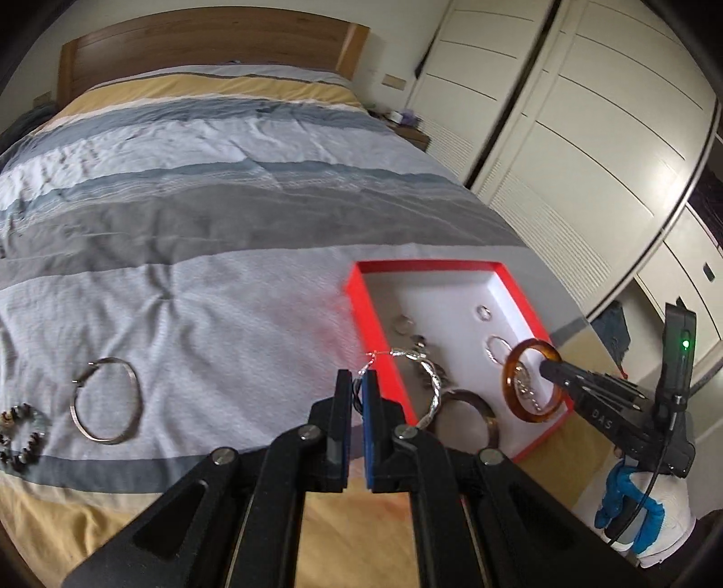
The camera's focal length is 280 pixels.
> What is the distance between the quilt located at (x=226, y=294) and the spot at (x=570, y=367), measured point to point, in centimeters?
31.3cm.
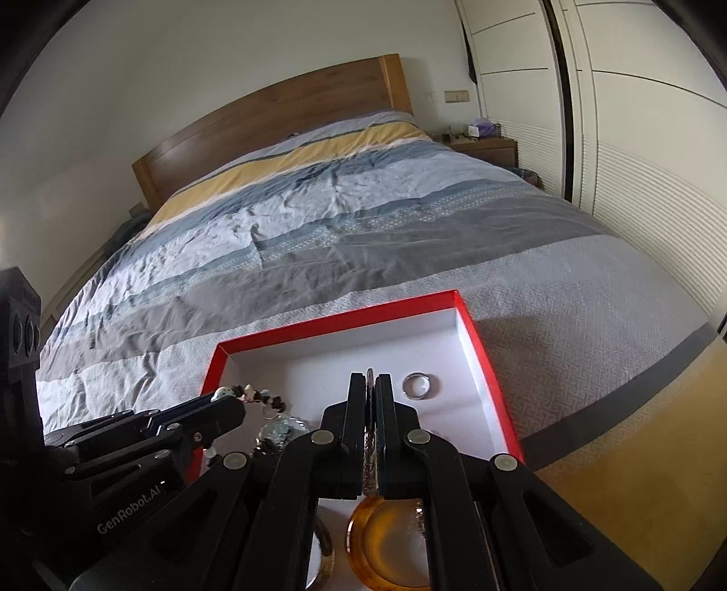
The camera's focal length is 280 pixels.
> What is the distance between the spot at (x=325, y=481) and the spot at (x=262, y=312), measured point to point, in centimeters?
25.8cm.
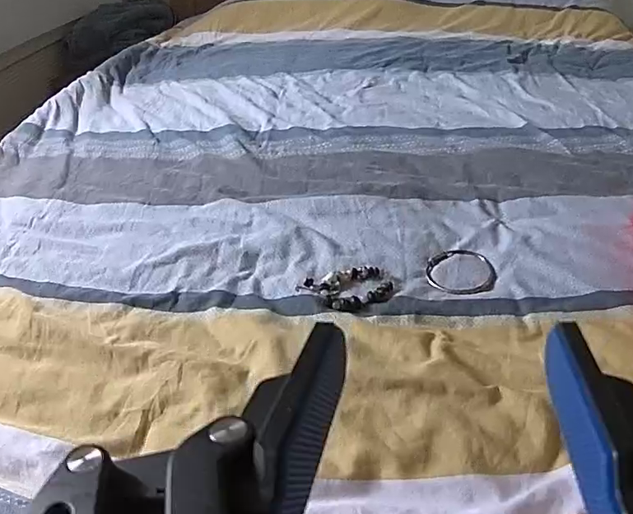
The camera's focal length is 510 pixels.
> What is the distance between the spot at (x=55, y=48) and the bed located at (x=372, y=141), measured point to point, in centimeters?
169.6cm.
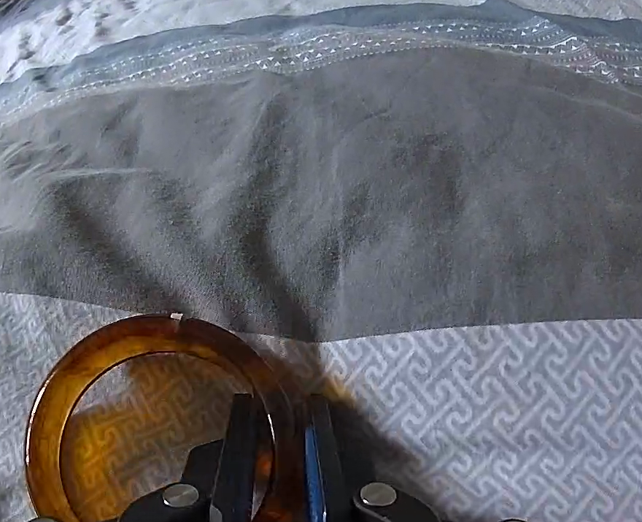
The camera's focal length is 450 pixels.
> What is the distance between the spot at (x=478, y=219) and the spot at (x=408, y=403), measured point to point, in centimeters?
6.1cm.
